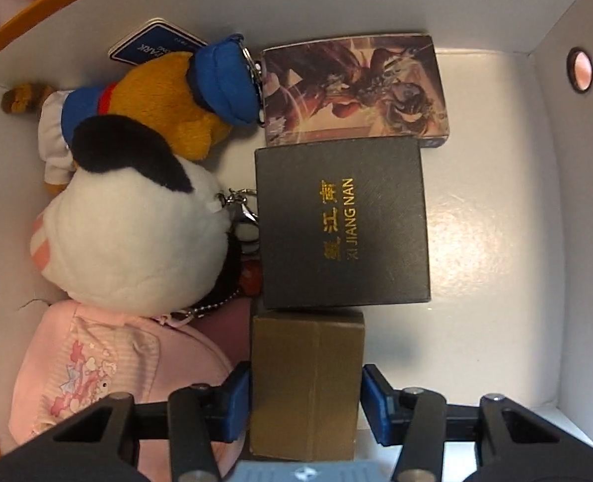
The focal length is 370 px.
Q: Report the depth value at the point at [135, 225].
A: 13.9 cm
Q: Can you see a pink pouch? (yes/no)
A: yes
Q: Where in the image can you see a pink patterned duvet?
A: not in this picture
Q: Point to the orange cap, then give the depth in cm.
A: not in the image
Q: Find the blue cap. Give the pixel, then the depth in cm.
A: [227, 84], 16.2 cm
Q: Range to the brown cardboard box?
A: 11.4 cm
